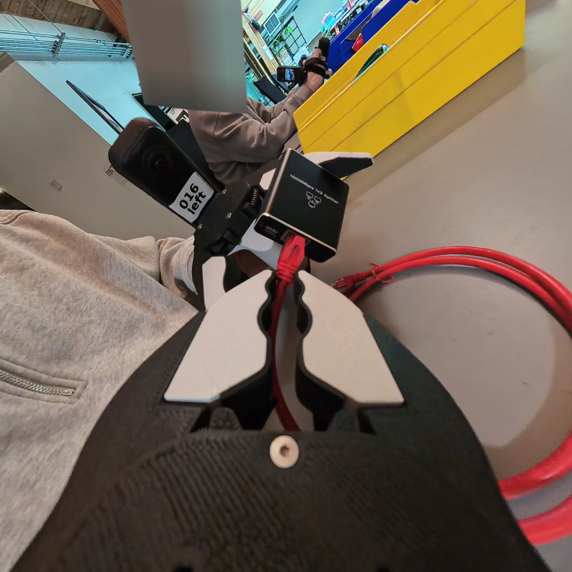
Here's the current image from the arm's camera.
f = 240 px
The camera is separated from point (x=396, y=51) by 0.283 m.
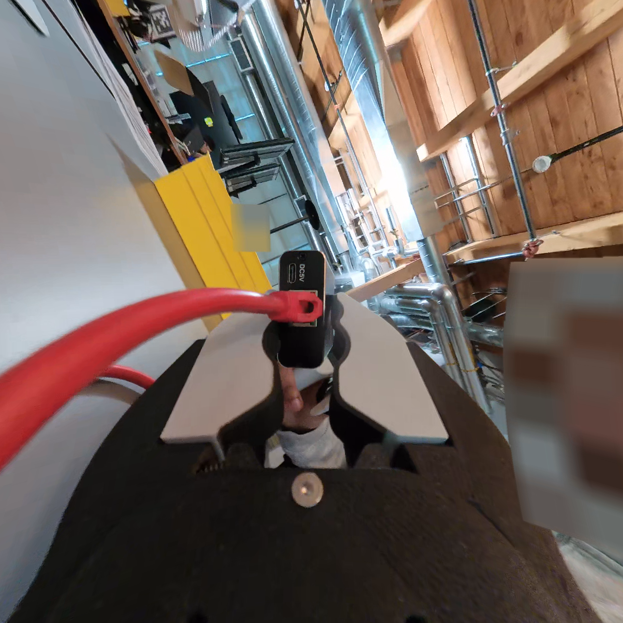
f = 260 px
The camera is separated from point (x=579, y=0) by 1.689 m.
